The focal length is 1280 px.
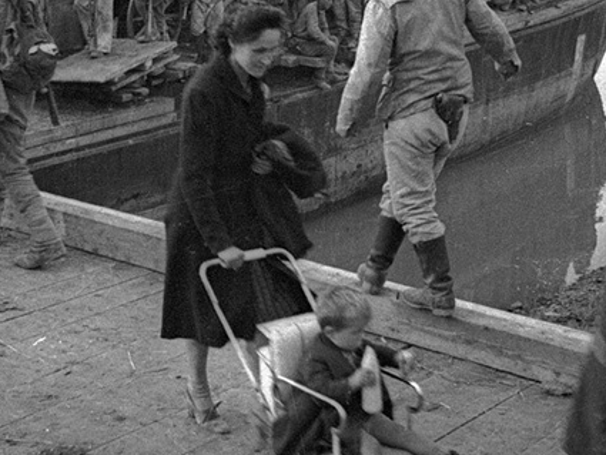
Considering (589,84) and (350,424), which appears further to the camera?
(589,84)

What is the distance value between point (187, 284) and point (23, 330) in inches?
68.6

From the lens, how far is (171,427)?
513 centimetres

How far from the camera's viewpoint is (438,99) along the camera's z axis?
544 centimetres

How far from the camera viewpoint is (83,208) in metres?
7.40

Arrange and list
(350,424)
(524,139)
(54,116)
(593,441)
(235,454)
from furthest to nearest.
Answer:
(524,139) > (54,116) > (235,454) > (350,424) > (593,441)

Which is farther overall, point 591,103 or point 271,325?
point 591,103

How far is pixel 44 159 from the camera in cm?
1105

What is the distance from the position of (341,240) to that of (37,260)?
9309 millimetres

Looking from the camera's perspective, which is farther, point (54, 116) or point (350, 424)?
point (54, 116)

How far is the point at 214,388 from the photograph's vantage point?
5.52 m

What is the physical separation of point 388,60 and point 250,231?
3.94 ft

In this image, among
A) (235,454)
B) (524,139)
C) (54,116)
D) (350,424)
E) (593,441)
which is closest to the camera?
(593,441)

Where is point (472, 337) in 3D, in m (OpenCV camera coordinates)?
(0.75, 0.48, 5.61)

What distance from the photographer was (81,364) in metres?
5.75

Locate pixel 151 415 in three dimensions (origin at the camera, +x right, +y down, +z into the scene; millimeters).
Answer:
(-612, 763, 5234)

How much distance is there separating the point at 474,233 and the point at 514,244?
24.9 inches

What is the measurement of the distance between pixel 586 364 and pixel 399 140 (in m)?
2.66

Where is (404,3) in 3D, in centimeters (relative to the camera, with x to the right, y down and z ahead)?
(42, -94, 533)

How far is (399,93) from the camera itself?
5466 millimetres

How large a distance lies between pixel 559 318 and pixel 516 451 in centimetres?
485

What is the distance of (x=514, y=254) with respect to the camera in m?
16.0

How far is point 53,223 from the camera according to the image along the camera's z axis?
7387 mm
